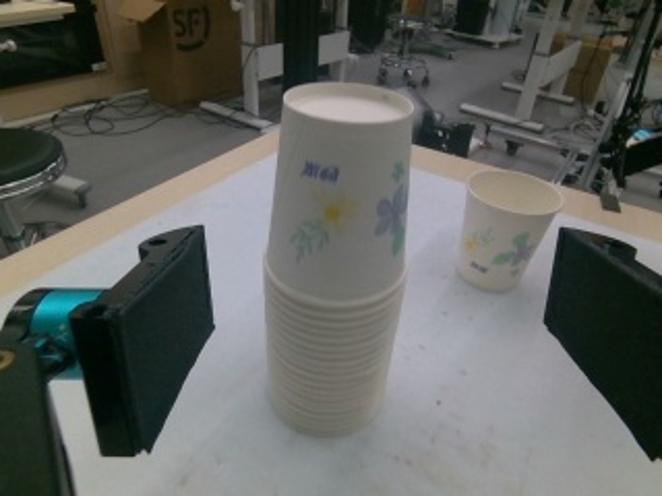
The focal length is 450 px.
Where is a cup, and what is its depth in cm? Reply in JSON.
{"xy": [507, 226], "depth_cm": 32.4}
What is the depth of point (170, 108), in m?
2.426
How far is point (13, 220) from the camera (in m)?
1.061
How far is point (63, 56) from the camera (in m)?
2.249
